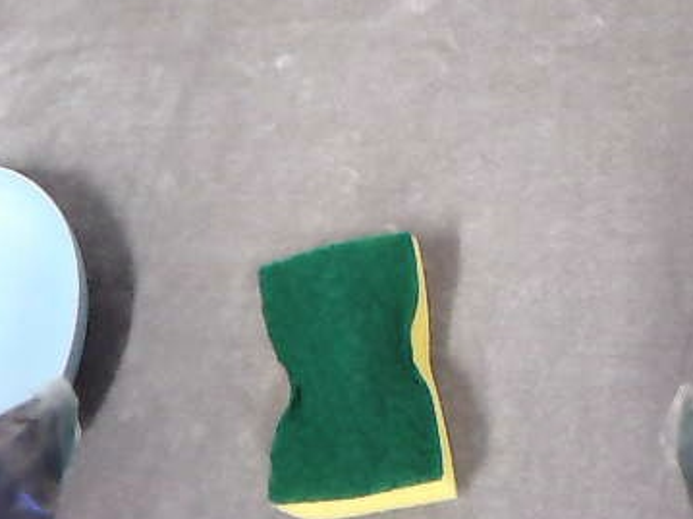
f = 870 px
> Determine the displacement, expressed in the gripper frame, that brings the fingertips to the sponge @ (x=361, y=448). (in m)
0.006 to the left; 0.109 down; 0.149 forward
